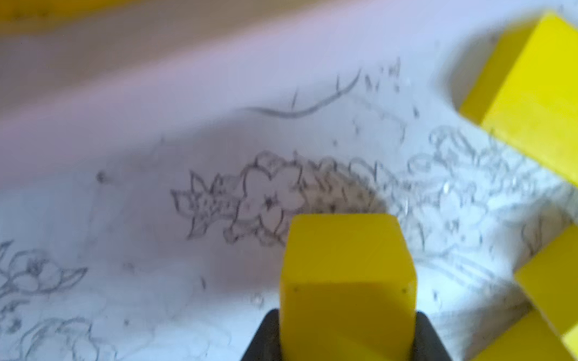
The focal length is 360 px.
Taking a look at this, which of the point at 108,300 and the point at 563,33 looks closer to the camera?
the point at 563,33

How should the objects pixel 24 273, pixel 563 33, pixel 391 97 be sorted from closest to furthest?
pixel 563 33
pixel 391 97
pixel 24 273

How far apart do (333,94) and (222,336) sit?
0.08m

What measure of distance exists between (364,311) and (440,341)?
0.02 metres

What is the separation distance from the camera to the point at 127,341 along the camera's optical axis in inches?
5.01

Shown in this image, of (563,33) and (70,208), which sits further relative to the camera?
(70,208)

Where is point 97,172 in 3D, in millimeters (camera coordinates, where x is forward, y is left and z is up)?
(109, 51, 3)

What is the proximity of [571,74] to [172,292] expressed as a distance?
122mm

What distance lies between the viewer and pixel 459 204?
10.4 cm

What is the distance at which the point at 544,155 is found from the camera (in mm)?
81

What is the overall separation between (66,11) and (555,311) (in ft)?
0.44

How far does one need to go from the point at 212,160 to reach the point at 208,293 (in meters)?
0.04

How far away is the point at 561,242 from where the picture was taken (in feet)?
0.33

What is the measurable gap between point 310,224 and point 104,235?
59 mm

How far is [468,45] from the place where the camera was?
0.09 meters

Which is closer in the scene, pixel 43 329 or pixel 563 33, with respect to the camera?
pixel 563 33

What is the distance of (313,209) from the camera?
4.25 inches

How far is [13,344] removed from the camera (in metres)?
0.13

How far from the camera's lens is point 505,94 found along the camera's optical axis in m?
0.08

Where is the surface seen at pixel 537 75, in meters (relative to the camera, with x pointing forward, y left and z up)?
(0.075, -0.058, 0.023)

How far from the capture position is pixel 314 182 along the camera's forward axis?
10.5 centimetres

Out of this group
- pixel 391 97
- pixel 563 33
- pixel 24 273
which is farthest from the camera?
pixel 24 273

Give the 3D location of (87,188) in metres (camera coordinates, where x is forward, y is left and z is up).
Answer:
(0.111, 0.054, -0.001)
